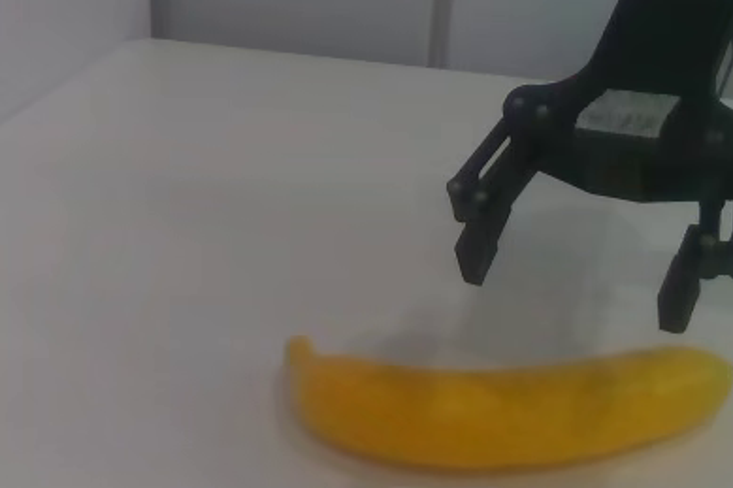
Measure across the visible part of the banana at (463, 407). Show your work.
Real size: about 17.0 cm
Opposite edges: (290, 403), (715, 414)
Size in the image = sqrt((715 - 290)^2 + (414 - 403)^2) = 425 px
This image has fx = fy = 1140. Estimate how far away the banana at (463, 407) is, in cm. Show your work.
Depth = focal length * real size / size in the image = 1140 * 17.0 / 425 = 45.6 cm
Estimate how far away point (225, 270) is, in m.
0.580
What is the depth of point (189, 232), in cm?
61.9
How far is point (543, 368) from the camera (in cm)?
46.2
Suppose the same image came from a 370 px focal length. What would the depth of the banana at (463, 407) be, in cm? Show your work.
Depth = focal length * real size / size in the image = 370 * 17.0 / 425 = 14.8 cm
